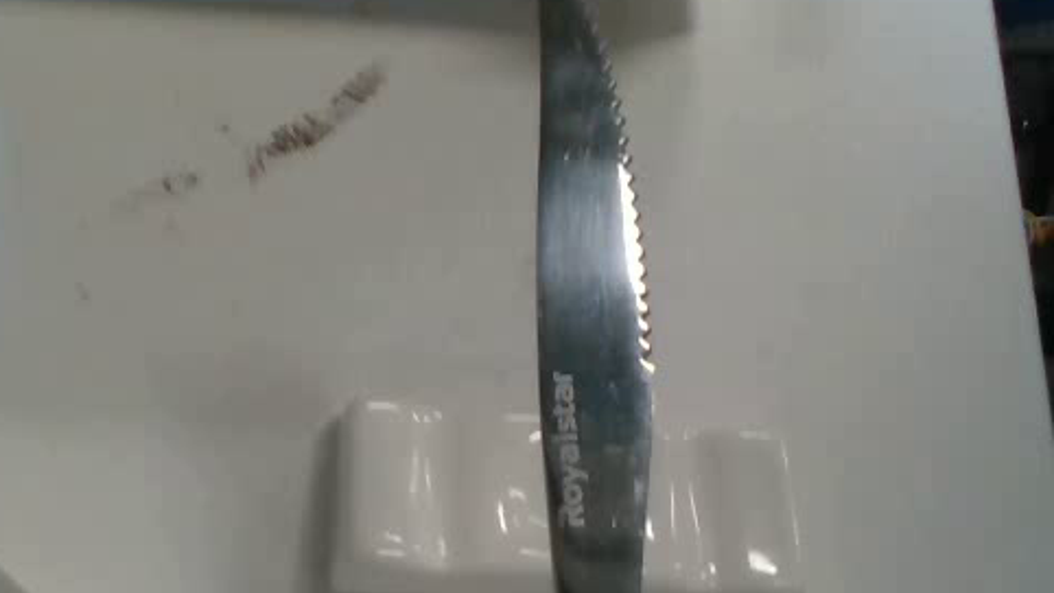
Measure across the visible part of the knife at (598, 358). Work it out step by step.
Physical size ≈ 1.4 cm
Edge pixels: (538, 360), (647, 357)
Size in pixels = √((647 - 538)² + (360 - 357)²) = 109 px
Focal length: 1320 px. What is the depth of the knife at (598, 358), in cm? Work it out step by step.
Depth = focal length · physical size / size in pixels = 1320 · 1.4 / 109 = 17.0 cm
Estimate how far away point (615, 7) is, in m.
0.357
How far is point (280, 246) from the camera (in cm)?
32.4
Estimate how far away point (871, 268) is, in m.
0.342
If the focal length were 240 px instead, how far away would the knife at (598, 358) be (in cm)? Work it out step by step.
Depth = focal length · physical size / size in pixels = 240 · 1.4 / 109 = 3.1 cm
